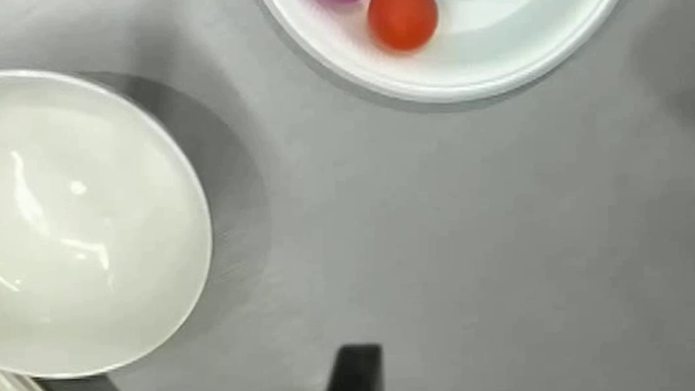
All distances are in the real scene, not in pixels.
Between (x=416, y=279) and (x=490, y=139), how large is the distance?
4.10 inches

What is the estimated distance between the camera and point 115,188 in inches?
23.28

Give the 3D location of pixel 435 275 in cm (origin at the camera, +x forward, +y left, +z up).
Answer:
(62.5, -5.8, -5.2)

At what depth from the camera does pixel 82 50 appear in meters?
0.577

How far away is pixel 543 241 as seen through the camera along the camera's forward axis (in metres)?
0.615

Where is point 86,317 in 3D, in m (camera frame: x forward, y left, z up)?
(0.588, 0.152, -0.073)

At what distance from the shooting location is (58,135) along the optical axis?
1.896ft

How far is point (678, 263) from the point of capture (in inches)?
24.42

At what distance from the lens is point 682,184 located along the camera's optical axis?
0.601 m

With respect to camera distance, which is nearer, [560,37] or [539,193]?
[560,37]

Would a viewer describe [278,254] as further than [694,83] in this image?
Yes

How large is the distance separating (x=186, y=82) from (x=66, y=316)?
15.5 centimetres

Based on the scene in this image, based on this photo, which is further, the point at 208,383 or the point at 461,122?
the point at 208,383

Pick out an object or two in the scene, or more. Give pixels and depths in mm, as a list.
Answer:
- plate (527, 25): 561 mm

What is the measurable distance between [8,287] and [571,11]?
0.364 meters

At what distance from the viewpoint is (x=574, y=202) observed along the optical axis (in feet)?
1.990

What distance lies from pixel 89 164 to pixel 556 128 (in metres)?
0.279

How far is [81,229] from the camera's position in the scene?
23.60 inches
